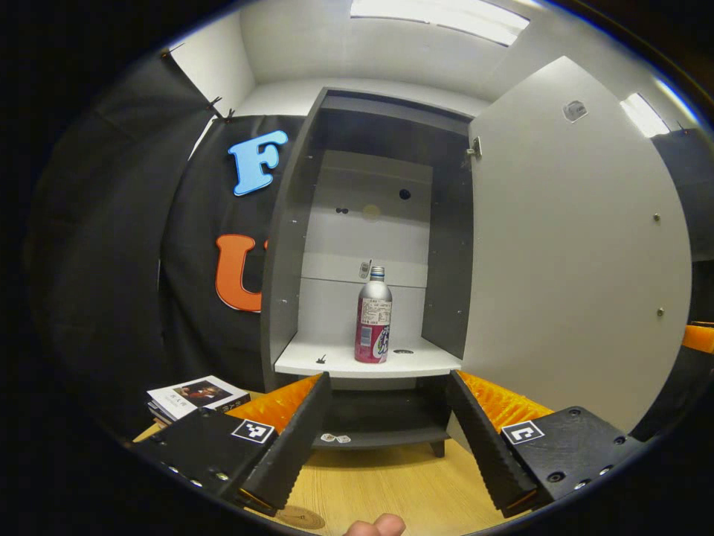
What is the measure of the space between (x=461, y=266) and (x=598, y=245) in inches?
11.42

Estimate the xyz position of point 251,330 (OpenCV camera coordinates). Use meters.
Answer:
(-0.362, 0.232, 0.725)

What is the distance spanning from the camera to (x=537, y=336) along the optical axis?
0.221 metres

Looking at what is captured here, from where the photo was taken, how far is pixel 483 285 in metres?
0.352

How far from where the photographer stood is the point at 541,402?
0.180 m

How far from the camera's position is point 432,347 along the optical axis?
0.495 m

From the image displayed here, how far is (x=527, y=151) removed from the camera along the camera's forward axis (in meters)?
0.248

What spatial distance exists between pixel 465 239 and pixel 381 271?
18.2 centimetres

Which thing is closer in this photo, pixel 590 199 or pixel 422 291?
pixel 590 199

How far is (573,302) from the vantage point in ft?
0.579

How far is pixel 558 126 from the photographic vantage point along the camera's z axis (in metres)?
0.174

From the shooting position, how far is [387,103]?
39.8cm

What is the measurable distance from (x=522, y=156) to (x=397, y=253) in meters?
0.415

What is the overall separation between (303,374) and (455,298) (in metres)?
0.332

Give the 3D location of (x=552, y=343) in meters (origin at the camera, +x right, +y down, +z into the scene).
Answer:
(0.223, 0.102, 0.194)

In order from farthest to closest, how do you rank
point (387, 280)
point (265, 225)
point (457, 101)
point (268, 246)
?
1. point (457, 101)
2. point (265, 225)
3. point (387, 280)
4. point (268, 246)

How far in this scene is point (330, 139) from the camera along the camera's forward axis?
0.536 meters

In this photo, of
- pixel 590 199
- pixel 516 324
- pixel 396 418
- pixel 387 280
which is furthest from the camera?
pixel 387 280

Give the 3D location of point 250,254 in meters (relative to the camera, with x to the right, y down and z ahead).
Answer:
(-0.368, -0.053, 0.759)

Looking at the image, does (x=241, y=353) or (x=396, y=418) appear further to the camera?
(x=241, y=353)

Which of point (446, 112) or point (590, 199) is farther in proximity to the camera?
point (446, 112)

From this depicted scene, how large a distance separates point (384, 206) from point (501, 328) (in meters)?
0.462

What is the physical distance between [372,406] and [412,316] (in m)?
0.295
